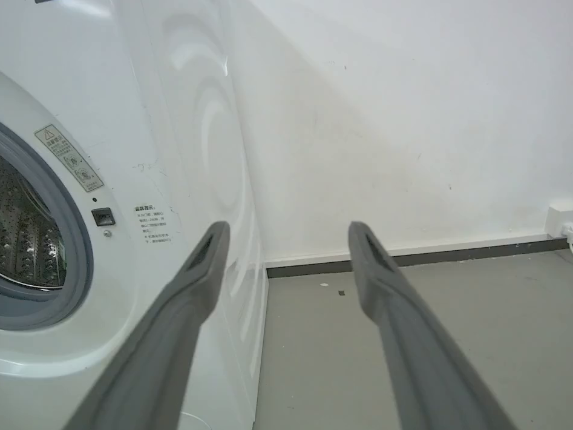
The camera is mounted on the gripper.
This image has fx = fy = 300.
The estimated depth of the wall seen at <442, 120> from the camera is 76.9 cm.
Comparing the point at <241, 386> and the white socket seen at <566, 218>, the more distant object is the white socket seen at <566, 218>.
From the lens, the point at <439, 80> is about 73.0 cm away.
